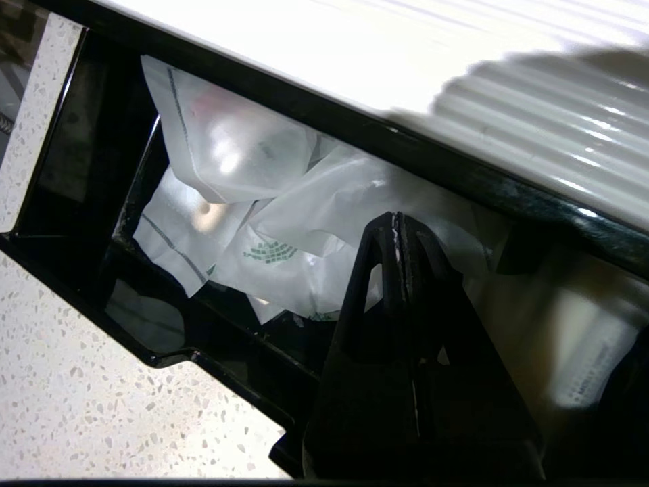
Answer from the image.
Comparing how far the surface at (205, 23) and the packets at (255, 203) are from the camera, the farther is the packets at (255, 203).
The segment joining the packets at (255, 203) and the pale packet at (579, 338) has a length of 10.7 centimeters.
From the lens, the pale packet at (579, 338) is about 10.6 centimeters away.
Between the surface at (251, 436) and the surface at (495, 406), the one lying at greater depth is the surface at (251, 436).
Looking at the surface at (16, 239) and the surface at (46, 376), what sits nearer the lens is the surface at (16, 239).
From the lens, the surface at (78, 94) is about 15.6 centimeters away.
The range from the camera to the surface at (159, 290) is 17.2 centimeters.
